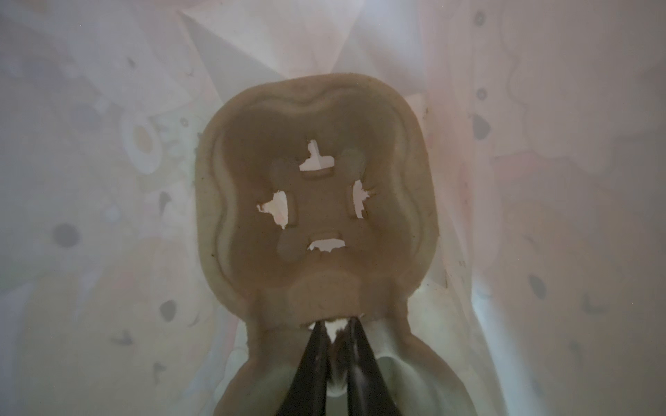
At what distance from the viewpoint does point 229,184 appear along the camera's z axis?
0.350 ft

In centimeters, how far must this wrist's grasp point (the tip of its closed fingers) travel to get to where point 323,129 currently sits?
8.7

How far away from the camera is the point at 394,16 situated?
164mm

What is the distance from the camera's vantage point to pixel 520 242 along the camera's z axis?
0.181 m

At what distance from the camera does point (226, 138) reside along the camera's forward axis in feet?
0.347

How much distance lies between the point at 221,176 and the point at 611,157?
0.255 meters

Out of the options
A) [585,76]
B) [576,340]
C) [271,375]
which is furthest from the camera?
[576,340]

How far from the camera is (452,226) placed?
0.602 feet

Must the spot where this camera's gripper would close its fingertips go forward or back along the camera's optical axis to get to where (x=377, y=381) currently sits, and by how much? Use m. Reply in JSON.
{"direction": "back", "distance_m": 0.031}

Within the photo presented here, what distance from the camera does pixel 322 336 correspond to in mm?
81

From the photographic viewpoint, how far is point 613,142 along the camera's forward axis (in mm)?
164

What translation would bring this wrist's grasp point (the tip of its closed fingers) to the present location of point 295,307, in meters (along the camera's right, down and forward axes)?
(-0.016, -0.009, 0.001)

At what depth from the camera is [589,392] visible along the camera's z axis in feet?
0.636

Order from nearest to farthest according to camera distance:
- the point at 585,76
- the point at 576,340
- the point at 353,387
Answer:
the point at 353,387, the point at 585,76, the point at 576,340

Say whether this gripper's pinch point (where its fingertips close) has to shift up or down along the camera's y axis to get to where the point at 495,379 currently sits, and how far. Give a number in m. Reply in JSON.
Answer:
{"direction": "down", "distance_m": 0.096}

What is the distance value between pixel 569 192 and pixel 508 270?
2.72 inches

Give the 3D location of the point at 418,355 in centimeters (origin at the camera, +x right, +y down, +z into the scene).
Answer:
(3.1, 5.5, 8.7)

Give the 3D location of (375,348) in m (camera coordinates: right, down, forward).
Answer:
(0.015, 0.055, 0.091)

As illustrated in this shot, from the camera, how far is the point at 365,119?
11.2 centimetres

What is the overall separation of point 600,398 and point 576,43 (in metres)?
0.263

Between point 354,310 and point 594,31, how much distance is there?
229 millimetres

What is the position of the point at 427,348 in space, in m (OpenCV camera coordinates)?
(0.035, 0.054, 0.089)

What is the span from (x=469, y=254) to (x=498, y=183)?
0.182 ft

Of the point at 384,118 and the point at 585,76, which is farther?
the point at 585,76

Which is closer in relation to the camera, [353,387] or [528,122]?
[353,387]

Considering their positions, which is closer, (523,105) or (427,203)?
(427,203)

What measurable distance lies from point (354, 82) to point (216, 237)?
89 mm
